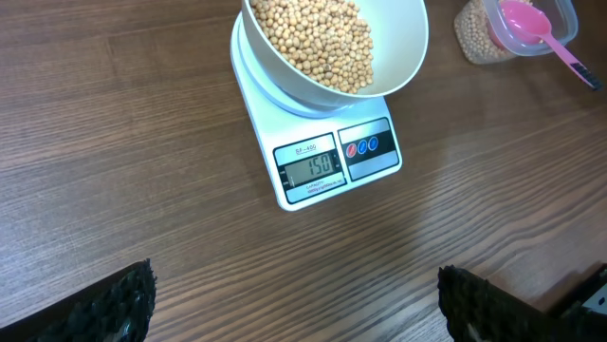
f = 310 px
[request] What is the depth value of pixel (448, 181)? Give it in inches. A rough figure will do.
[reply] ~15 in
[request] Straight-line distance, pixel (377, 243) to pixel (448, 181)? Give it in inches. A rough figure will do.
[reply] ~5 in
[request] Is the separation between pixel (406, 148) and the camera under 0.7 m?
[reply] yes
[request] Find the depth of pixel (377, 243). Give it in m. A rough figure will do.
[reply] ~0.33 m
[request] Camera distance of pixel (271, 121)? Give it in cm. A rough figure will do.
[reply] ~29 cm
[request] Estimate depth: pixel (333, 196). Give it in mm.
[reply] ~309 mm
